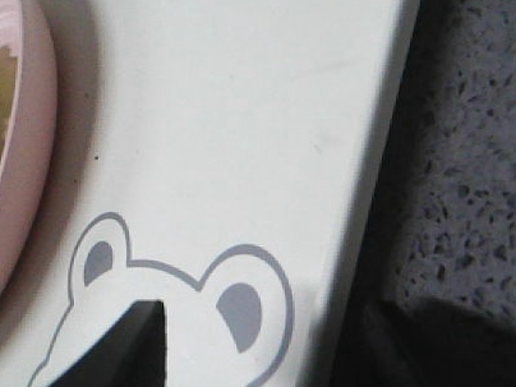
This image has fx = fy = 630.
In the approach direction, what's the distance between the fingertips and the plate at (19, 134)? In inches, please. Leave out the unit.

4.2

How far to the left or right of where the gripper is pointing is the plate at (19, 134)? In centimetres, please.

8.4 to the left

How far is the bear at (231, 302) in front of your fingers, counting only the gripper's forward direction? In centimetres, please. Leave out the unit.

3.5

